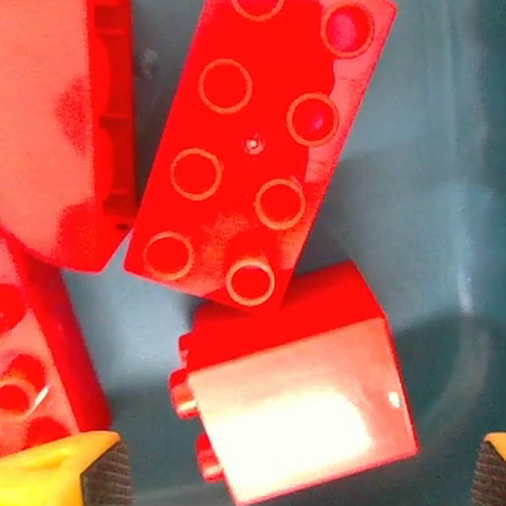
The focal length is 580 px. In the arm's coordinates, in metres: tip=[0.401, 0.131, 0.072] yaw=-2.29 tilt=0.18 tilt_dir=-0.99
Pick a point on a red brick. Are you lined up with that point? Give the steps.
Red brick: pixel (295, 388)
Where the gripper would land: (298, 406)
Gap right in the image ~ 0.000 m
Gap up in the image ~ 0.004 m
Image right, in the arm's axes = (cos(yaw), sin(yaw)) = (cos(-2.29), sin(-2.29)) = (-0.659, -0.752)
Image up, in the arm's axes = (-sin(yaw), cos(yaw)) = (0.752, -0.659)
Move = gap right * image right + gap up * image up = 0.000 * (-0.659, -0.752) + 0.004 * (0.752, -0.659) = (0.003, -0.003) m
New position = tip + move = (0.401, 0.131) + (0.003, -0.003) = (0.404, 0.128) m
Length of the move = sqrt(0.003**2 + (-0.003)**2) = 0.004 m
Lined up (within 0.02 m)? 0.004 < 0.02, so yes
